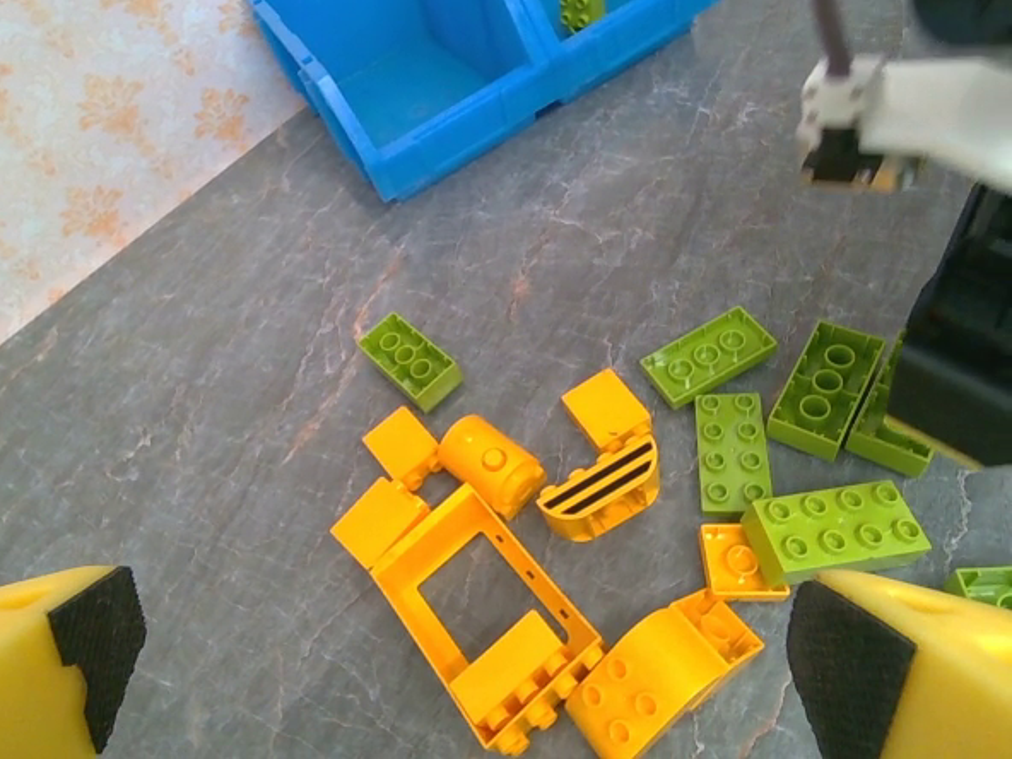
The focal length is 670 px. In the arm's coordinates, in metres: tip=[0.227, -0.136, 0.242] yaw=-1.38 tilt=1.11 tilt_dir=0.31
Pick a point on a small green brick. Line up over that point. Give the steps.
Small green brick: pixel (862, 527)
Going straight down, the gripper lands: below the picture
Offset right in the picture ≈ 0.113 m
Offset up in the picture ≈ 0.077 m
Picture right, in the arm's axes = (cos(yaw), sin(yaw)) = (cos(-1.38), sin(-1.38)) = (0.190, -0.982)
Picture up, in the arm's axes = (-sin(yaw), cos(yaw)) = (0.982, 0.190)
Move = offset right × picture right + offset up × picture up = 0.113 × (0.190, -0.982) + 0.077 × (0.982, 0.190) = (0.097, -0.096) m
Target = tip + move = (0.227, -0.136) + (0.097, -0.096) = (0.324, -0.232) m
Length of the move = √(0.097² + (-0.096)²) = 0.136 m
Lined up to begin with (within 0.02 m)? 0.136 ≥ 0.02, so no
